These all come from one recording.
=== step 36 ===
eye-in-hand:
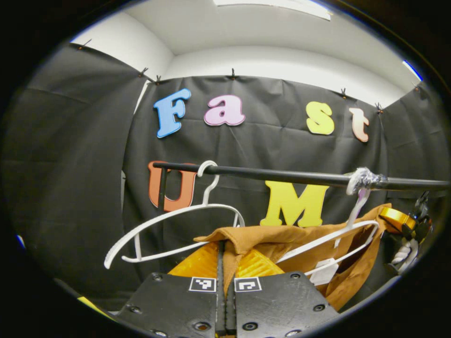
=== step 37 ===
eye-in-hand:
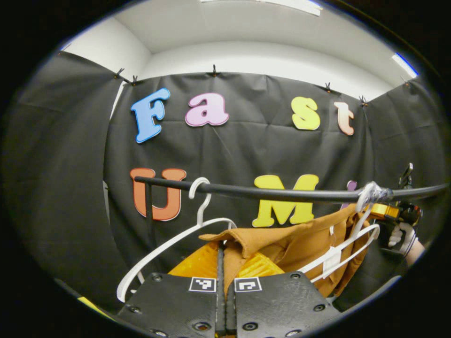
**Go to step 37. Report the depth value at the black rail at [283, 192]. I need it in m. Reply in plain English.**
Somewhere near 0.168 m.

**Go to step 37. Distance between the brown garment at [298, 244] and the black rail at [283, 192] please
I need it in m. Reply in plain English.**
Roughly 0.077 m in a straight line.

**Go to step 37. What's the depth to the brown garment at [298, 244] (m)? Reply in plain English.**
Estimated at 0.148 m.

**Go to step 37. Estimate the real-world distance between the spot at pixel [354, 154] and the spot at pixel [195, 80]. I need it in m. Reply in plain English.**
1.061 m or so.

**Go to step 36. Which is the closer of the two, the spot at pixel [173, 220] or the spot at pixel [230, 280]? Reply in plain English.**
The spot at pixel [230, 280] is nearer.

